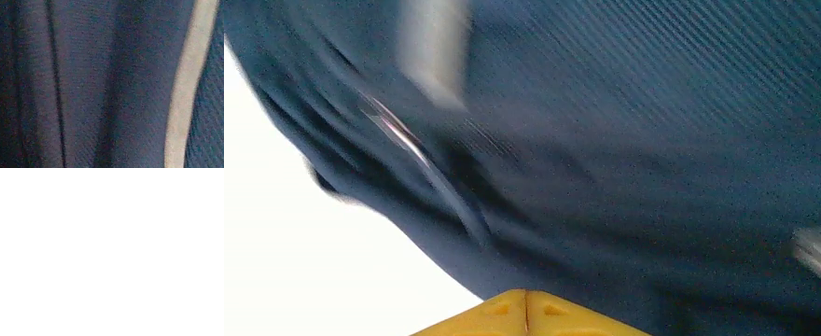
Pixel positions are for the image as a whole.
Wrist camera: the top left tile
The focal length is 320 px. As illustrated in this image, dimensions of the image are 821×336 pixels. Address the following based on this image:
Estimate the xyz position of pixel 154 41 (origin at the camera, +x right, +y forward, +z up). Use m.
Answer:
(0.012, 0.102, 0.013)

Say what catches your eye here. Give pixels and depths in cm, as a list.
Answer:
- navy fabric (55, 154): 7.3 cm

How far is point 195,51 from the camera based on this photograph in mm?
106

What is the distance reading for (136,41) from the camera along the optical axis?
0.101 m

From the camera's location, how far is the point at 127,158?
0.107m

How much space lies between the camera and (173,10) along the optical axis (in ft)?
0.330

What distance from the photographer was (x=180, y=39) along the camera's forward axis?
103mm

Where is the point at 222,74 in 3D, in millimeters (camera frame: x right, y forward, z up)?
(34, 109, 3)

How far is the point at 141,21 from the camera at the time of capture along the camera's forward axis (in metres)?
0.100

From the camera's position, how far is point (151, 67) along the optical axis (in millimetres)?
103

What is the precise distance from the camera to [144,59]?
0.103 m
